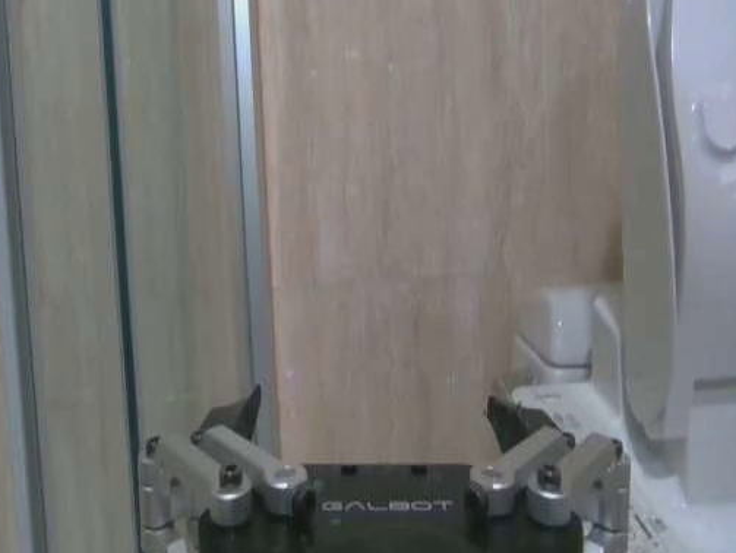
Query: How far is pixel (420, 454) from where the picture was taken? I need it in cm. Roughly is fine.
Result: 76 cm
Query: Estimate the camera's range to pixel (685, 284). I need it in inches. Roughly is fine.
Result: 15 in
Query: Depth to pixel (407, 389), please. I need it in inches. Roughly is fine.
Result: 29 in
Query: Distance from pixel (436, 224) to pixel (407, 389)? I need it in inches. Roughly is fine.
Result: 8 in
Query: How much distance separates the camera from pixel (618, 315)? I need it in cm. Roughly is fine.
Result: 49 cm
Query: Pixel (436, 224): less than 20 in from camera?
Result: no
